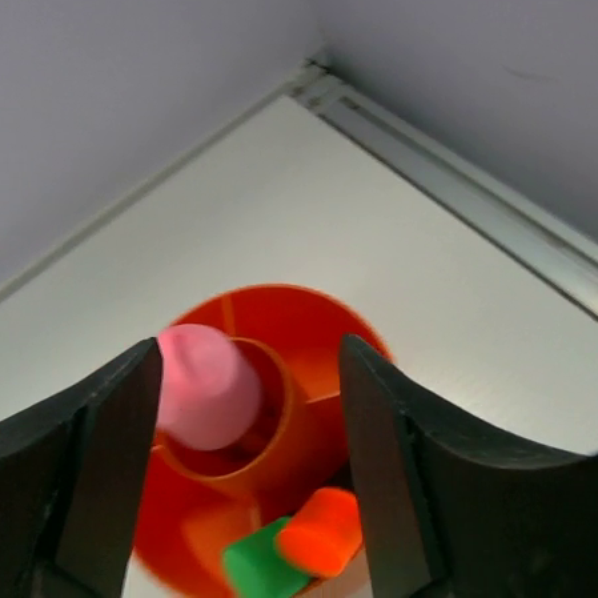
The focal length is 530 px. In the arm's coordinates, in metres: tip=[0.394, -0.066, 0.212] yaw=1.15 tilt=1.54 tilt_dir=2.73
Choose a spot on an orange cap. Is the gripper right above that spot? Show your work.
Orange cap: at (320, 534)
Where the gripper would land: (347, 466)
Error right in the image: about -0.003 m
Error up in the image: about -0.034 m
Image right, in the arm's axes = (cos(yaw), sin(yaw)) = (cos(1.15), sin(1.15)) = (0.408, 0.913)
Image up, in the arm's axes = (-sin(yaw), cos(yaw)) = (-0.913, 0.408)
Move = error right * image right + error up * image up = -0.003 * (0.408, 0.913) + (-0.034) * (-0.913, 0.408) = (0.030, -0.017) m
Goal = tip + move = (0.394, -0.066) + (0.030, -0.017) = (0.424, -0.083) m
Distance to move = sqrt(0.030^2 + (-0.017)^2) = 0.034 m
Lined up (within 0.02 m)? 0.034 >= 0.02, so no
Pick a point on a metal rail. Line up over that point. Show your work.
Metal rail: at (506, 220)
Where the gripper would land: (347, 466)
Error right in the image: about 0.111 m
Error up in the image: about 0.182 m
Image right, in the arm's axes = (cos(yaw), sin(yaw)) = (cos(1.15), sin(1.15)) = (0.408, 0.913)
Image up, in the arm's axes = (-sin(yaw), cos(yaw)) = (-0.913, 0.408)
Move = error right * image right + error up * image up = 0.111 * (0.408, 0.913) + 0.182 * (-0.913, 0.408) = (-0.121, 0.176) m
Goal = tip + move = (0.394, -0.066) + (-0.121, 0.176) = (0.273, 0.110) m
Distance to move = sqrt((-0.121)^2 + 0.176^2) = 0.214 m
Lined up before moving (within 0.02 m)? 0.214 >= 0.02, so no
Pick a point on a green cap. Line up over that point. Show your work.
Green cap: at (260, 561)
Where the gripper would land: (347, 466)
Error right in the image: about -0.027 m
Error up in the image: about -0.040 m
Image right, in the arm's axes = (cos(yaw), sin(yaw)) = (cos(1.15), sin(1.15)) = (0.408, 0.913)
Image up, in the arm's axes = (-sin(yaw), cos(yaw)) = (-0.913, 0.408)
Move = error right * image right + error up * image up = -0.027 * (0.408, 0.913) + (-0.040) * (-0.913, 0.408) = (0.026, -0.041) m
Goal = tip + move = (0.394, -0.066) + (0.026, -0.041) = (0.420, -0.107) m
Distance to move = sqrt(0.026^2 + (-0.041)^2) = 0.049 m
Lined up before moving (within 0.02 m)? 0.049 >= 0.02, so no
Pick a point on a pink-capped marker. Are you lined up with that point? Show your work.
Pink-capped marker: at (203, 384)
Where the gripper would land: (347, 466)
Error right in the image: about -0.032 m
Error up in the image: about 0.010 m
Image right, in the arm's axes = (cos(yaw), sin(yaw)) = (cos(1.15), sin(1.15)) = (0.408, 0.913)
Image up, in the arm's axes = (-sin(yaw), cos(yaw)) = (-0.913, 0.408)
Move = error right * image right + error up * image up = -0.032 * (0.408, 0.913) + 0.010 * (-0.913, 0.408) = (-0.022, -0.025) m
Goal = tip + move = (0.394, -0.066) + (-0.022, -0.025) = (0.372, -0.091) m
Distance to move = sqrt((-0.022)^2 + (-0.025)^2) = 0.033 m
Lined up (within 0.02 m)? 0.033 >= 0.02, so no
